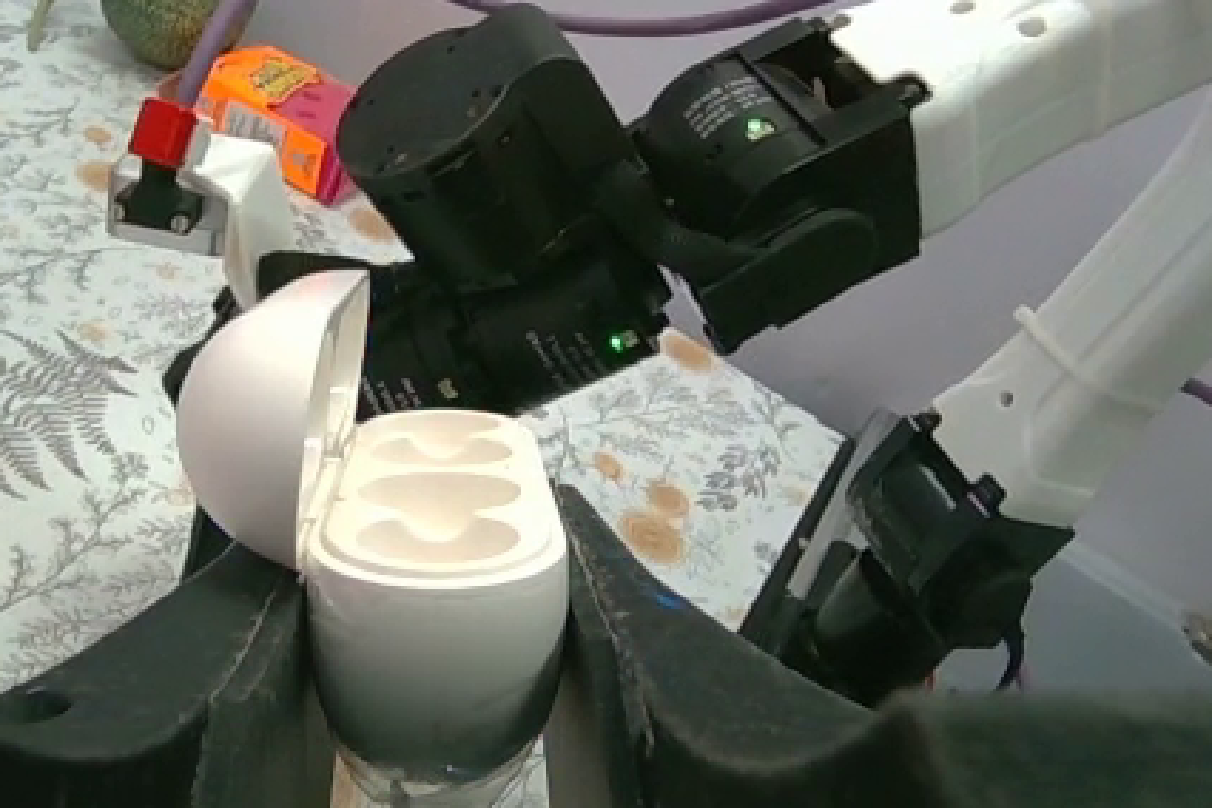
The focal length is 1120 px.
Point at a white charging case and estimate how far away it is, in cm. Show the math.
Location: (413, 522)
Endpoints: (264, 299), (529, 744)
Size in pixels = sqrt((529 - 264)^2 + (744 - 299)^2) = 518 px
Real size ≈ 5.3 cm
Depth = focal length * real size / size in pixels = 1120 * 5.3 / 518 = 11.5 cm
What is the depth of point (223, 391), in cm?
11.0
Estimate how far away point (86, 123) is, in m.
0.757
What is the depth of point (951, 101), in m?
0.318
